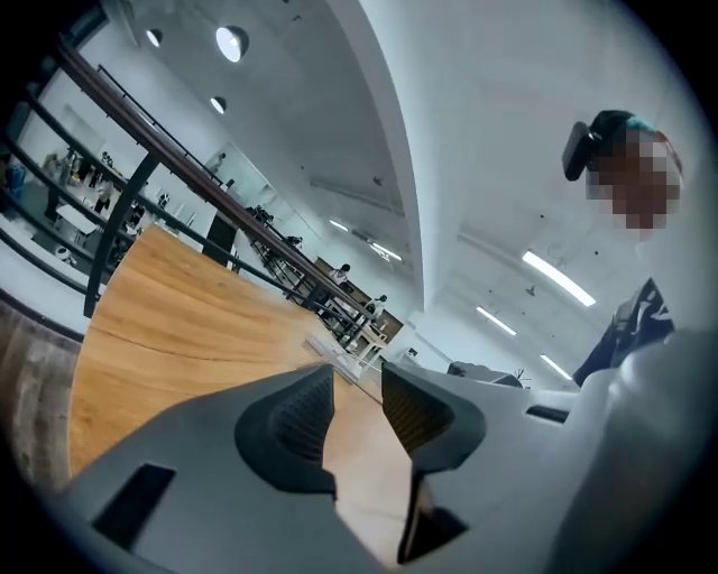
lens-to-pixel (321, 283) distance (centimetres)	132
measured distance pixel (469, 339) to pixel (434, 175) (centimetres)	512
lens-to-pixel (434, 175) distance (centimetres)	152
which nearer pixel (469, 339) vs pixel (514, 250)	pixel (514, 250)
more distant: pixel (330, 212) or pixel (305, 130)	pixel (330, 212)
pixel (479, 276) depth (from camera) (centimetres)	387
